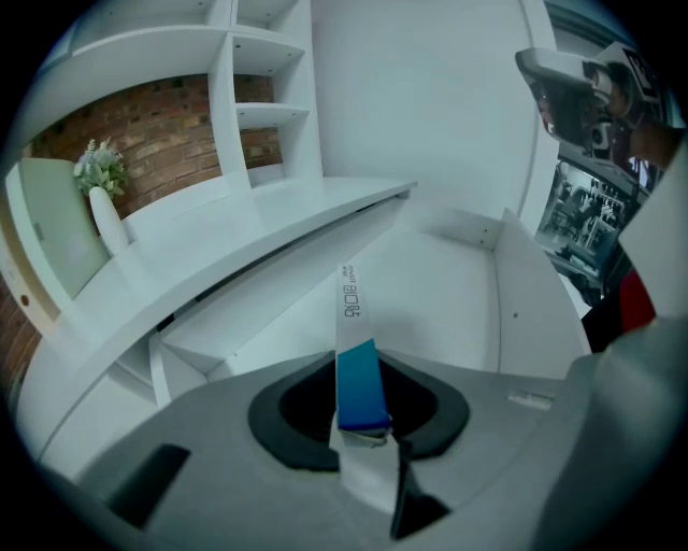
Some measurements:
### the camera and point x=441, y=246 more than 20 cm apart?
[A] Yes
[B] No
[A]

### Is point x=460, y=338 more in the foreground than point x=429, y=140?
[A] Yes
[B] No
[A]

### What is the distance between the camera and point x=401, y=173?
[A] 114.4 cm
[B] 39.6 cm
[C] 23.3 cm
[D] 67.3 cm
[D]

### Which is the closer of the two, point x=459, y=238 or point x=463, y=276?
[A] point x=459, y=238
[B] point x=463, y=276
[B]

